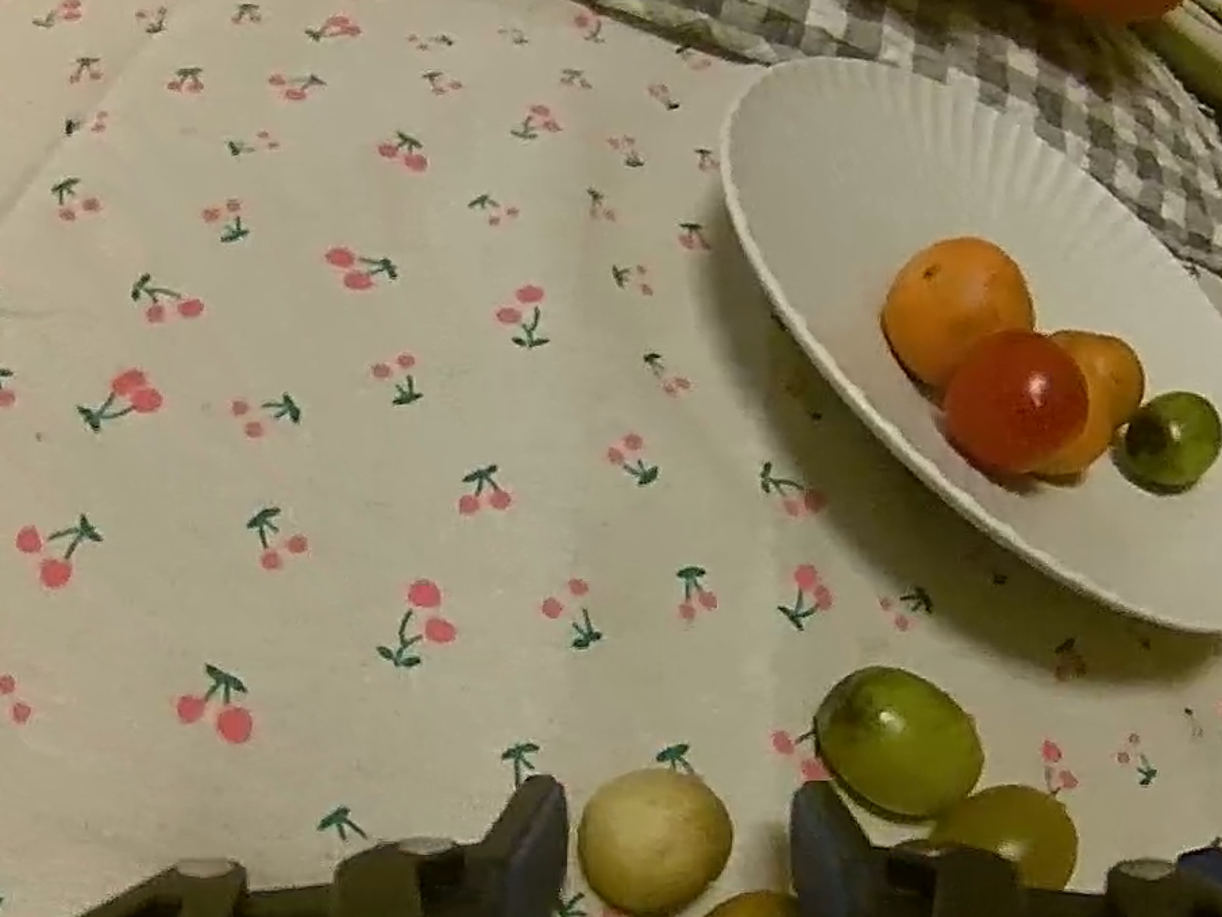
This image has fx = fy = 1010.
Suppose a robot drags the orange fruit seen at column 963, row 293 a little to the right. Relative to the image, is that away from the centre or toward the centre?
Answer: Away from the centre
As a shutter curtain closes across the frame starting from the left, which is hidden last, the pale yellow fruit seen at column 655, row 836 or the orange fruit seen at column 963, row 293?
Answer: The orange fruit
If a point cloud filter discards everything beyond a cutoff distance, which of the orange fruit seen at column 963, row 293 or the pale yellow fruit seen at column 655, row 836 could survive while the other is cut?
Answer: The pale yellow fruit
